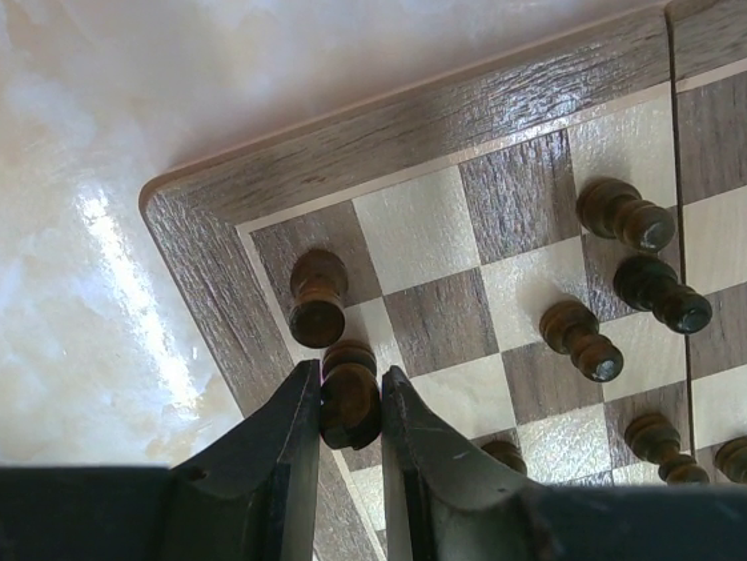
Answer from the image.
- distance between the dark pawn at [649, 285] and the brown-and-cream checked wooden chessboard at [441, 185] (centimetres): 6
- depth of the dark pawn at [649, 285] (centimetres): 14
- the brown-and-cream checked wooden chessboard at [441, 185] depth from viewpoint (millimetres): 142
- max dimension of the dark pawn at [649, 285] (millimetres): 28
